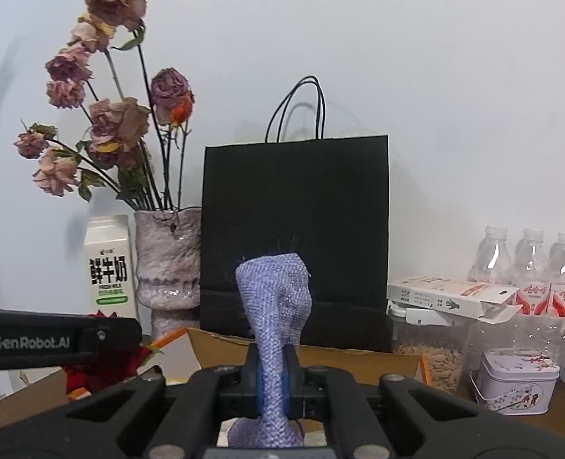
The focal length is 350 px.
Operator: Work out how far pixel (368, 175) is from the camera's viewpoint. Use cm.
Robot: Estimated at 38.1 cm.
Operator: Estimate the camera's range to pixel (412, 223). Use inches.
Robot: About 18.9 in.
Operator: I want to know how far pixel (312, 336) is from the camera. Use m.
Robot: I'd say 0.416 m.
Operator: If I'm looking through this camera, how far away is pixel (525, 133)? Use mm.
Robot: Roughly 412 mm from the viewpoint.
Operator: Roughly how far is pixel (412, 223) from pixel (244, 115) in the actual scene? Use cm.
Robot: Somewhere around 31.4 cm.
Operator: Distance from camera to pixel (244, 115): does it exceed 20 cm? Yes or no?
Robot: yes
